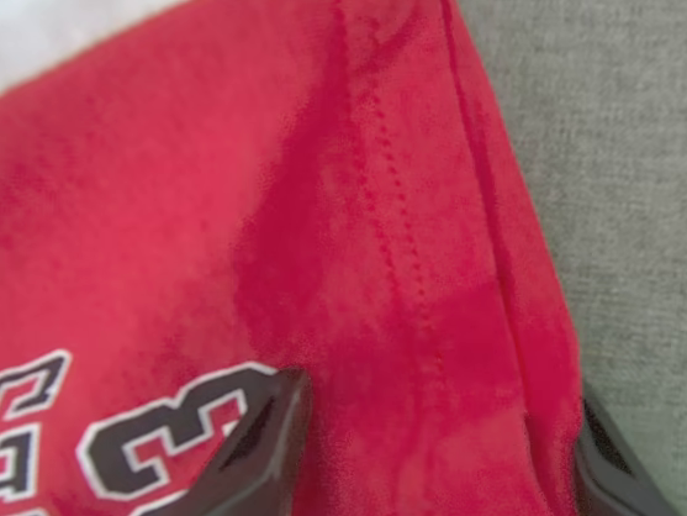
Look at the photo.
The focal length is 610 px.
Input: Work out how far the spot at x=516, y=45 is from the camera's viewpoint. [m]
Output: 0.106 meters
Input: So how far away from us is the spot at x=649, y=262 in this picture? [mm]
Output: 90 millimeters
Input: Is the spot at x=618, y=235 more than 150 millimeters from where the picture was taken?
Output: no
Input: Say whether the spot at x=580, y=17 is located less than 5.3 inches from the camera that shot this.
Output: yes
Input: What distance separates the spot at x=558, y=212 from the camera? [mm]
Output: 96 millimeters
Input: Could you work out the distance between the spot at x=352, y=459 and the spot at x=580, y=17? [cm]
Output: 8.4 centimeters
